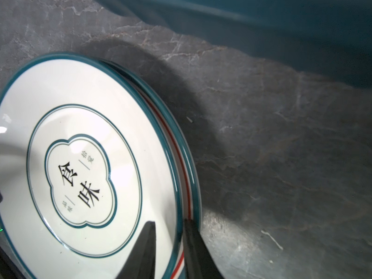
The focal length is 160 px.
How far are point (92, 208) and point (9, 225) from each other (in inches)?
3.95

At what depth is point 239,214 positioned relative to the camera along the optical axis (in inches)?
4.45

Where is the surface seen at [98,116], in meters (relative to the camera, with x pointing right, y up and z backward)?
(-0.069, 0.017, -0.114)

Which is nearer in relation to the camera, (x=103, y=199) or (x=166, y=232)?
(x=166, y=232)

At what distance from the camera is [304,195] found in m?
0.102

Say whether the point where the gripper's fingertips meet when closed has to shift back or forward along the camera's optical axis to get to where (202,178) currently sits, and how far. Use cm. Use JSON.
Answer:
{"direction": "forward", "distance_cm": 2.3}

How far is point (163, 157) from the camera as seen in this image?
9.5 centimetres

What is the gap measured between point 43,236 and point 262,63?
0.238 metres

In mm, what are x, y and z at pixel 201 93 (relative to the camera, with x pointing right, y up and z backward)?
(10, 30, -111)

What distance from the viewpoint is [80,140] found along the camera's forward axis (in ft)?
0.411

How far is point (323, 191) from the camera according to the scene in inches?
3.92

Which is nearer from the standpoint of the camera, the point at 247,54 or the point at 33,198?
the point at 247,54

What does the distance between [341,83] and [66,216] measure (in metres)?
0.226

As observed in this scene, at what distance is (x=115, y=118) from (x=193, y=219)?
8.3 cm

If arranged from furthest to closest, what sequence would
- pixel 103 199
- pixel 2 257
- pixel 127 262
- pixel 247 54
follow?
pixel 2 257, pixel 103 199, pixel 247 54, pixel 127 262

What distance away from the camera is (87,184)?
0.427 ft

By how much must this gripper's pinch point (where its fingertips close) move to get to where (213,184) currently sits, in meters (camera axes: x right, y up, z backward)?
(0.031, 0.020, -0.022)

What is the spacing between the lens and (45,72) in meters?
0.107

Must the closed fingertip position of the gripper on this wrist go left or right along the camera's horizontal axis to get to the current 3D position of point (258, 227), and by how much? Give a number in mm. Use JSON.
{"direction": "right", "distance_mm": 60}

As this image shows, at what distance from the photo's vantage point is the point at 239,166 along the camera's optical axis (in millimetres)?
110

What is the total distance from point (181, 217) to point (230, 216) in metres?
0.042

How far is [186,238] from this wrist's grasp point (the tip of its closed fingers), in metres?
0.020

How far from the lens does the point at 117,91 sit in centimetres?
9.7

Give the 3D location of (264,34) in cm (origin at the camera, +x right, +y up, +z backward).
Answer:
(4.5, 5.7, -9.5)

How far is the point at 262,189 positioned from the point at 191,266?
0.218 ft

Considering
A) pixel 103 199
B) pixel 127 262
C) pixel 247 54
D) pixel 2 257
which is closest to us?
pixel 127 262
